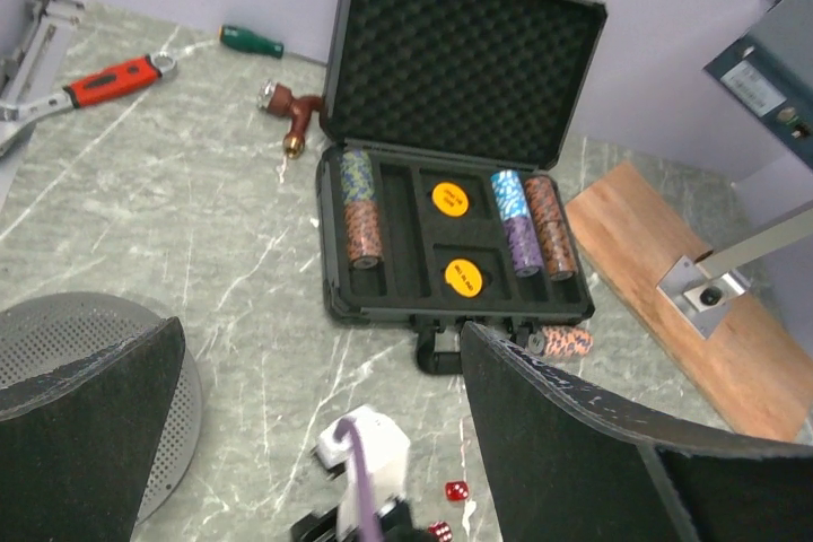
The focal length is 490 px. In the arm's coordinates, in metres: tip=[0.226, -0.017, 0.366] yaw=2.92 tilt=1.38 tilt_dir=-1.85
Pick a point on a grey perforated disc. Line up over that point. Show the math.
Grey perforated disc: at (57, 328)
Going straight down, the gripper lands at: (216, 462)
Offset right in the image ~ -0.145 m
Offset up in the image ~ 0.088 m
Image right, in the arm's axes = (cos(yaw), sin(yaw)) = (cos(2.92), sin(2.92)) = (-0.976, 0.220)
Image up, in the arm's axes = (-sin(yaw), cos(yaw)) = (-0.220, -0.976)
Move = offset right * image right + offset up * image up = -0.145 * (-0.976, 0.220) + 0.088 * (-0.220, -0.976) = (0.122, -0.118) m
Target = tip + move = (0.226, -0.017) + (0.122, -0.118) = (0.348, -0.135) m
Length of the move = sqrt(0.122**2 + (-0.118)**2) = 0.170 m
Lined up to begin with (within 0.02 m)? 0.170 >= 0.02, so no
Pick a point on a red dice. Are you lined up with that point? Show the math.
Red dice: at (455, 488)
Going straight down, the gripper lands at: (216, 462)
Offset right in the image ~ 0.240 m
Offset up in the image ~ -0.015 m
Image right, in the arm's axes = (cos(yaw), sin(yaw)) = (cos(2.92), sin(2.92)) = (-0.976, 0.220)
Image up, in the arm's axes = (-sin(yaw), cos(yaw)) = (-0.220, -0.976)
Move = offset right * image right + offset up * image up = 0.240 * (-0.976, 0.220) + (-0.015) * (-0.220, -0.976) = (-0.231, 0.067) m
Target = tip + move = (0.226, -0.017) + (-0.231, 0.067) = (-0.005, 0.050) m
Length of the move = sqrt((-0.231)**2 + 0.067**2) = 0.241 m
Lined up (within 0.02 m)? 0.241 >= 0.02, so no
